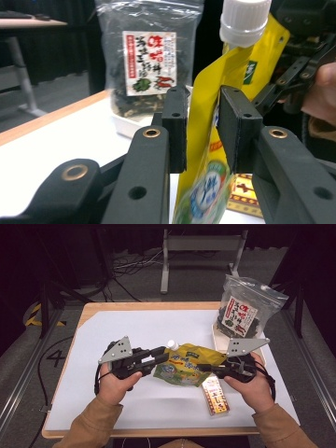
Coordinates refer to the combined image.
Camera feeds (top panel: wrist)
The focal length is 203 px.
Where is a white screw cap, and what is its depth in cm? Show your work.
Pixel: (244, 20)
Edge pixels: (220, 25), (265, 25)
Size in pixels = 265 - 220 = 45 px
Real size: about 2.3 cm
Distance = focal length * real size / size in pixels = 203 * 2.3 / 45 = 10.4 cm
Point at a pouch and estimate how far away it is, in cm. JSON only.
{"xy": [211, 154], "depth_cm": 13.7}
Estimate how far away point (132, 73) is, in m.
0.39
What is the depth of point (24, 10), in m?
1.77
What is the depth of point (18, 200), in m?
0.27
